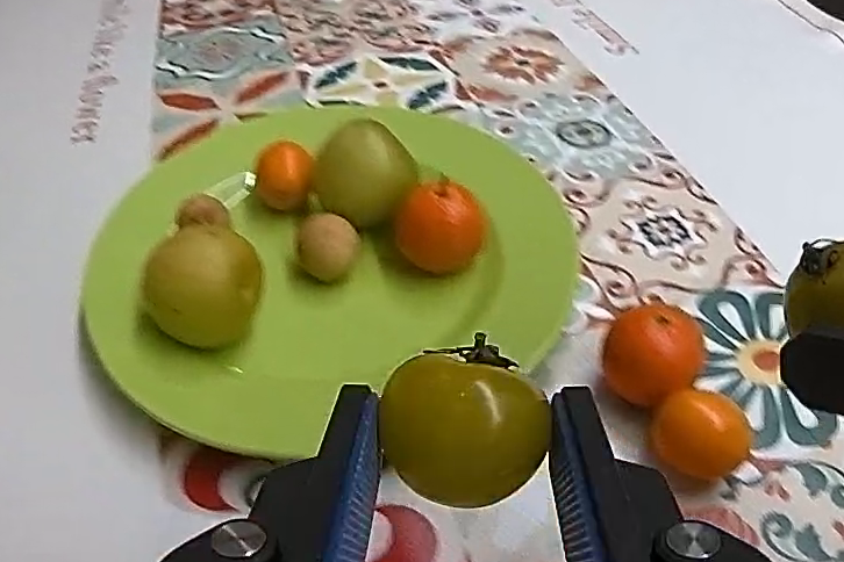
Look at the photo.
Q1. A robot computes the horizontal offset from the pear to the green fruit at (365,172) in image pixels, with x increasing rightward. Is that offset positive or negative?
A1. positive

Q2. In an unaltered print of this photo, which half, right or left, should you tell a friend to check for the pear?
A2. left

